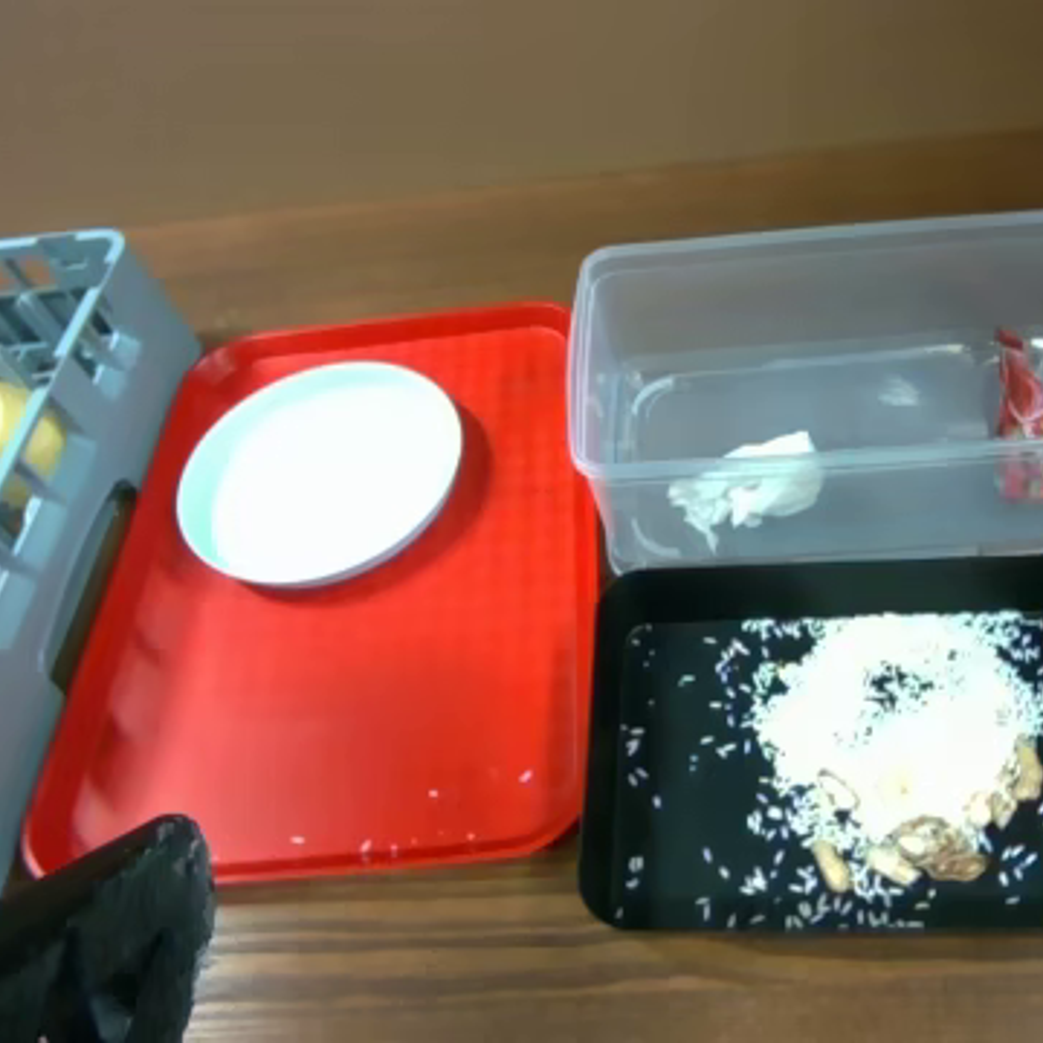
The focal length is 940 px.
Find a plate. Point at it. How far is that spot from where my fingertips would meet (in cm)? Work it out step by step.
Where the fingertips would meet: pixel (658, 863), depth ≈ 9.5 cm
Plate: pixel (317, 476), depth ≈ 61.0 cm
Ahead = object depth - fingertip depth = 61.0 - 9.5 = 51.5 cm
Right of the fingertips ≈ -22.3 cm
Down from the fingertips ≈ -6.2 cm
Distance = sqrt(ahead^2 + right^2 + down^2) = sqrt(51.5^2 + (-22.3)^2 + (-6.2)^2) = 56.5 cm
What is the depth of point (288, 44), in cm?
71.9
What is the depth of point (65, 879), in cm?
7.5
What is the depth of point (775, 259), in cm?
56.8
